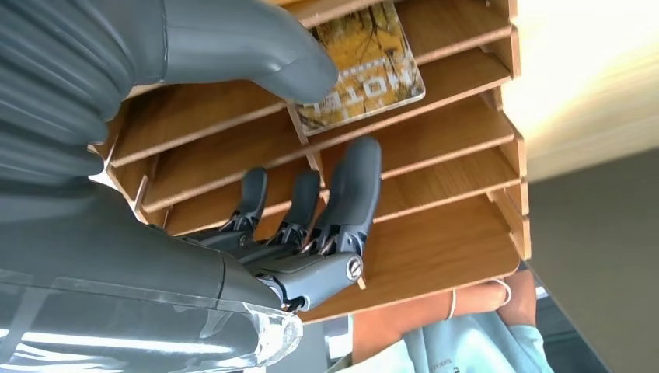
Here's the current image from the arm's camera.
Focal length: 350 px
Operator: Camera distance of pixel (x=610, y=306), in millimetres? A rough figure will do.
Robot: 225mm.
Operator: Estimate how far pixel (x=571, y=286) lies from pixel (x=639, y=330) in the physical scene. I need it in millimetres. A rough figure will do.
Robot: 42mm.
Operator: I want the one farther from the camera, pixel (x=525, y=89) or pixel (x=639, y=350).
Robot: Pixel (x=525, y=89).
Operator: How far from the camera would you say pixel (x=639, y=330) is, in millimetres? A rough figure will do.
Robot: 210mm.
